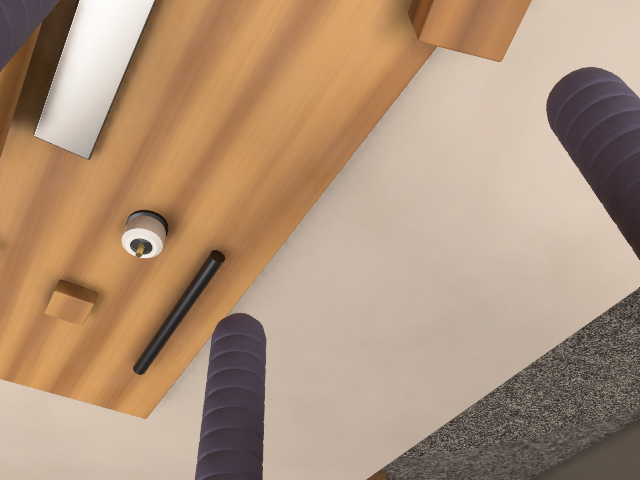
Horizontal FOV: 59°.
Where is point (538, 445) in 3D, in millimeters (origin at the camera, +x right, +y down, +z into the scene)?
(925, 870, 2382)

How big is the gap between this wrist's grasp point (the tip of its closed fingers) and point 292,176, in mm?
354

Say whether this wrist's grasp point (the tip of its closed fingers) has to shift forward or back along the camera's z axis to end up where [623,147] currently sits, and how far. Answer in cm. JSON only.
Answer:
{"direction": "back", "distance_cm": 3.7}

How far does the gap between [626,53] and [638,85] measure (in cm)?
3.5

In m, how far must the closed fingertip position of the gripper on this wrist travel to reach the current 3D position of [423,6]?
0.269

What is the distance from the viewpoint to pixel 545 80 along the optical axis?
0.465 meters

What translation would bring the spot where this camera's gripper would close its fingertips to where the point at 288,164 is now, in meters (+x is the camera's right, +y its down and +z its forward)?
(-0.021, -0.042, 0.344)

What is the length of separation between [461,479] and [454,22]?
2.595 meters

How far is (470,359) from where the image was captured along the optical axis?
71.8cm

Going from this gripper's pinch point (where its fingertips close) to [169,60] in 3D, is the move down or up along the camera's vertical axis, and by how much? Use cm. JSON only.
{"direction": "up", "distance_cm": 11.1}

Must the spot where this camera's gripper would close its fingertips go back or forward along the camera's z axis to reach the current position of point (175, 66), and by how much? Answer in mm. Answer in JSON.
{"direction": "forward", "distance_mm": 283}

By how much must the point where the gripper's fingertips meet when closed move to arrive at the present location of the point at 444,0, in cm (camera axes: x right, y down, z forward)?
(8.3, -12.5, 20.7)

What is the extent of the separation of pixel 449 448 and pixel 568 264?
1.983m

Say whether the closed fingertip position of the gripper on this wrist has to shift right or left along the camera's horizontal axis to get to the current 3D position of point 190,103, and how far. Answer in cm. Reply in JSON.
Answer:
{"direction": "left", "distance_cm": 9.6}

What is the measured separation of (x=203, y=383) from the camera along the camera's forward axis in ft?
2.415

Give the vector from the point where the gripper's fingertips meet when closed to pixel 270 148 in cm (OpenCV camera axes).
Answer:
(-3.6, -5.4, 33.3)

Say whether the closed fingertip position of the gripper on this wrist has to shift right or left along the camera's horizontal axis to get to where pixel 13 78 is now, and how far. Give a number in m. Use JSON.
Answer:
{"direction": "left", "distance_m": 0.190}

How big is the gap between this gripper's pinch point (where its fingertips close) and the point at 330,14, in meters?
0.295

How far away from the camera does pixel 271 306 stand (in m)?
0.640

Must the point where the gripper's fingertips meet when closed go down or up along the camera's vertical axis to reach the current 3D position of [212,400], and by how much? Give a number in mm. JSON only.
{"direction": "down", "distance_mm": 65}
